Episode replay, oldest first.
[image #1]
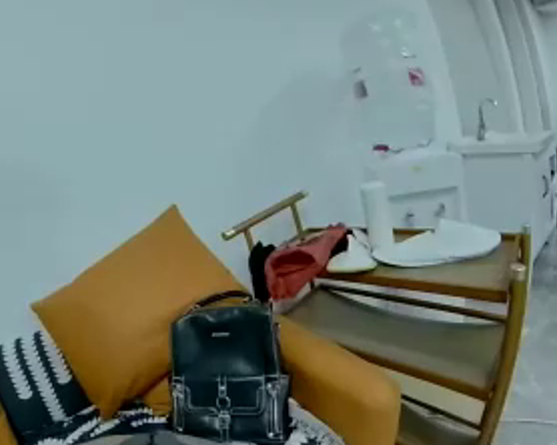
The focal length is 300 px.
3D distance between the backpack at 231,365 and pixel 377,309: 56 cm.
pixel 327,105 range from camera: 126 cm.
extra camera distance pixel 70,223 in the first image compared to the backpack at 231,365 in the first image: 12 cm.
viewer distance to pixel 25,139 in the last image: 64 cm.
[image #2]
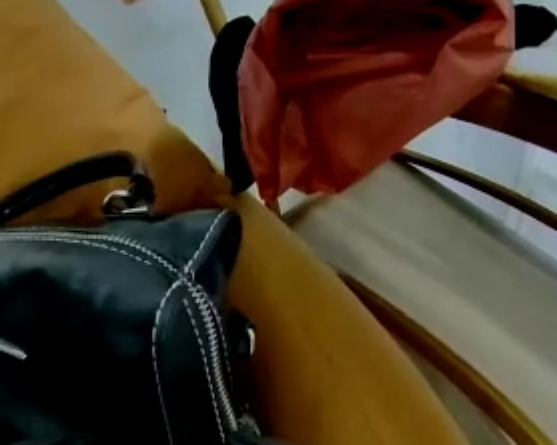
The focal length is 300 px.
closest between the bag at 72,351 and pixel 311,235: The bag at 72,351.
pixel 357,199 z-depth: 50 cm.
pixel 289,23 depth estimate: 18 cm.
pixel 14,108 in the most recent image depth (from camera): 20 cm.
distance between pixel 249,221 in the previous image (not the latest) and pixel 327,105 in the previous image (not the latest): 63 cm.
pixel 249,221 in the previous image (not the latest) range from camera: 92 cm.
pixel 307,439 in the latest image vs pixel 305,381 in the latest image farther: Pixel 305,381 in the latest image.
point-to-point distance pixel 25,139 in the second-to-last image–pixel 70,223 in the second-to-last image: 28 cm.
